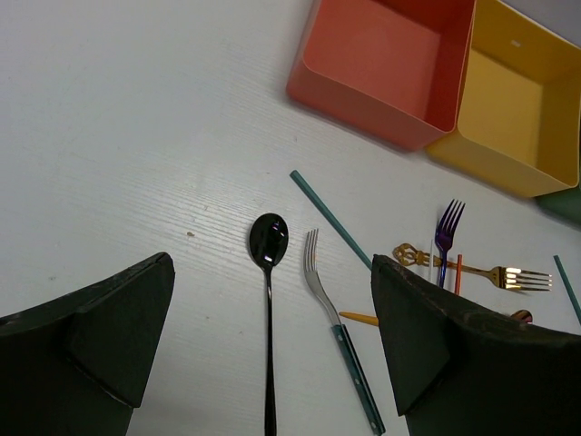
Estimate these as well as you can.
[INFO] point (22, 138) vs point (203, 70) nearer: point (22, 138)
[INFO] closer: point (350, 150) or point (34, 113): point (34, 113)
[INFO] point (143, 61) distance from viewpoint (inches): 14.1
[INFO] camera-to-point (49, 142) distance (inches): 12.6
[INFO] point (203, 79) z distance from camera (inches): 14.7
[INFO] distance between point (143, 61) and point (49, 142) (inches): 4.8
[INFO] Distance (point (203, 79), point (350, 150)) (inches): 7.0
